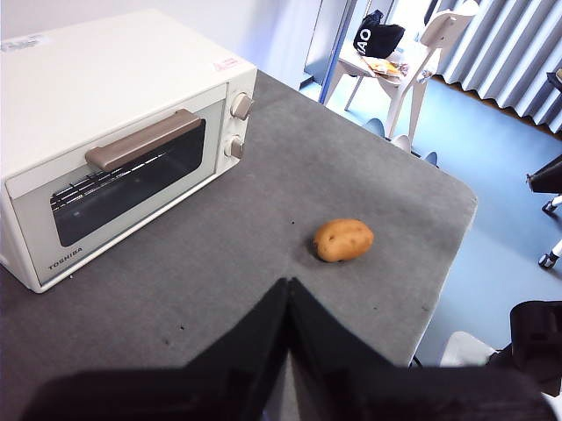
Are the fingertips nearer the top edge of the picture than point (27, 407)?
yes
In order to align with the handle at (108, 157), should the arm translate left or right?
left
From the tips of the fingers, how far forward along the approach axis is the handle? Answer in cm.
27.6 cm
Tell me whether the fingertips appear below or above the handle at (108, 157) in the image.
below
